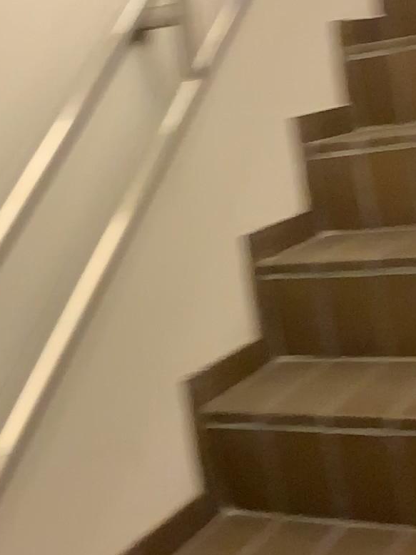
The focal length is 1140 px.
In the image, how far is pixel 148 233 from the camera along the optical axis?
5.86ft

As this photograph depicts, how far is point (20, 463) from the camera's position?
1.48m

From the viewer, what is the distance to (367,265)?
6.45 ft

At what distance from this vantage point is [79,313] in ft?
5.06

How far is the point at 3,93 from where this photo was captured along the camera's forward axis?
1.48m

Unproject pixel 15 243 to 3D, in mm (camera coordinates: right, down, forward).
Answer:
(-256, -44, 1496)

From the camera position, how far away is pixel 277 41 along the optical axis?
7.33 feet

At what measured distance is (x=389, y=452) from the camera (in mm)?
1713

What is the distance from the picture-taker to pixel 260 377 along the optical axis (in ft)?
6.40

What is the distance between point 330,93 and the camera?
2456 millimetres
